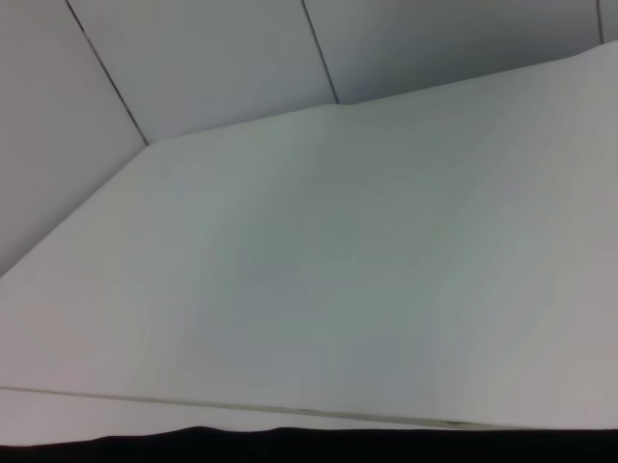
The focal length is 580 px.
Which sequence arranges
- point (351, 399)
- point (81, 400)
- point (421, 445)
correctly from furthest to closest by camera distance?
point (81, 400), point (351, 399), point (421, 445)

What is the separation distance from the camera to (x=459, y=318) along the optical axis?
459 millimetres

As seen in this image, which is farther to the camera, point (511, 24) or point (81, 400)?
point (511, 24)

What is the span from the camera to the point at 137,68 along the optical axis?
105.1cm

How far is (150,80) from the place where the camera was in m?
1.058

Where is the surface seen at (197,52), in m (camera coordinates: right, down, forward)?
(-0.199, -0.306, 0.996)

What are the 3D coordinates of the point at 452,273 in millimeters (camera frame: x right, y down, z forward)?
(119, 35, 506)

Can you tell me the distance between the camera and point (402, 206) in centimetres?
62.7

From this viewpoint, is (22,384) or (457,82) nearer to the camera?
(22,384)

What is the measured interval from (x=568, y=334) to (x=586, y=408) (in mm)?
64

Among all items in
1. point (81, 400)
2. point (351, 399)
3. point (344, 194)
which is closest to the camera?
point (351, 399)

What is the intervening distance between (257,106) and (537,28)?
46.4cm

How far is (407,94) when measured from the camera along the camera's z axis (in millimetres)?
895

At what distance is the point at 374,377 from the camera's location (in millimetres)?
440

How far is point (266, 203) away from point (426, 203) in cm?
22.8

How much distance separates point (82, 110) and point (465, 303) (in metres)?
0.813

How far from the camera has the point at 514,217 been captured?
0.542 m

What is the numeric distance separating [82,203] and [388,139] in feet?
1.861

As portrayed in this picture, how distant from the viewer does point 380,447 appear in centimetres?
38.4

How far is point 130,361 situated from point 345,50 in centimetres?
58.0

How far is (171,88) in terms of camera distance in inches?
41.57

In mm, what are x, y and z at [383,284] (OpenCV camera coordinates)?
(62, 46, 529)

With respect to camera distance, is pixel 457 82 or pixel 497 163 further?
pixel 457 82
